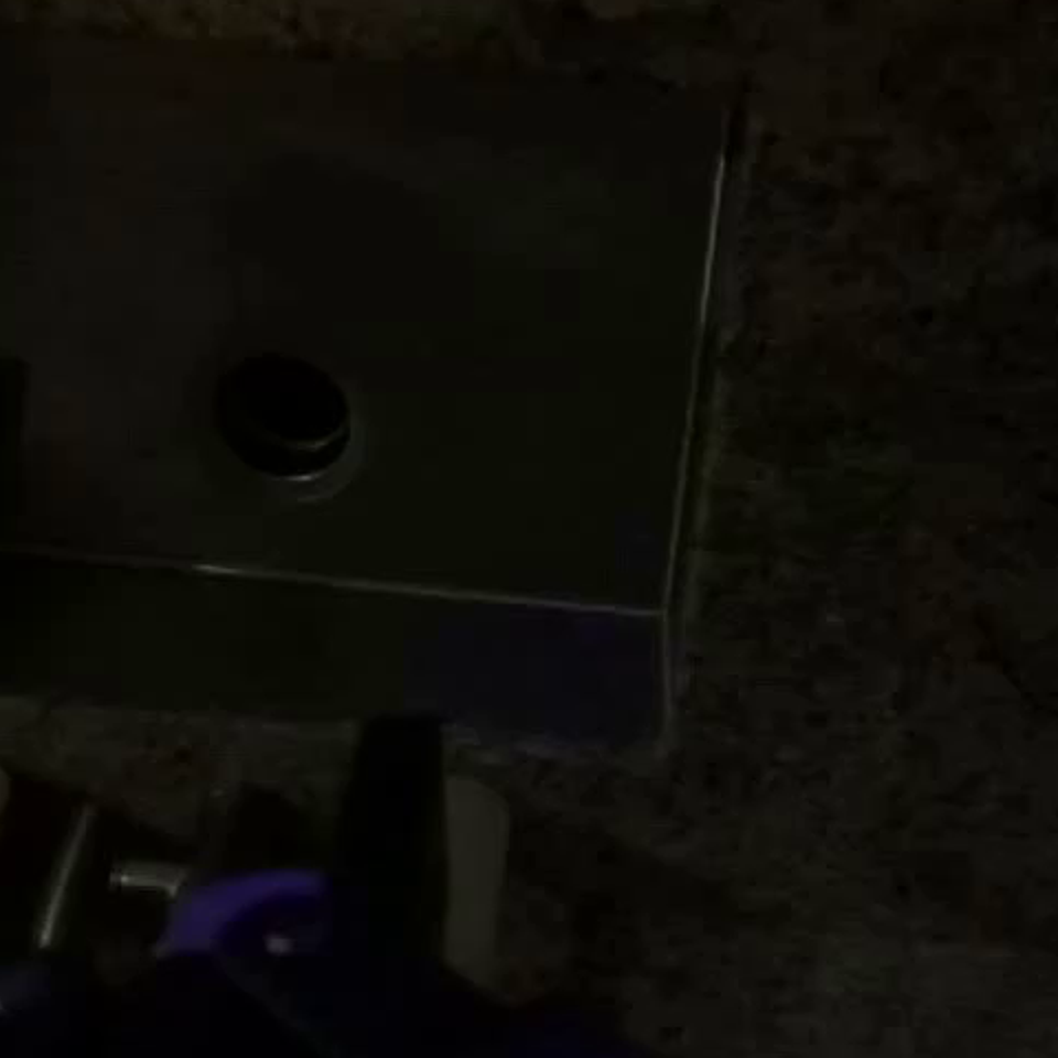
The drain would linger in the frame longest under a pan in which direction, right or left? left
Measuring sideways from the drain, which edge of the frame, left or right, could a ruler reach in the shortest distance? left
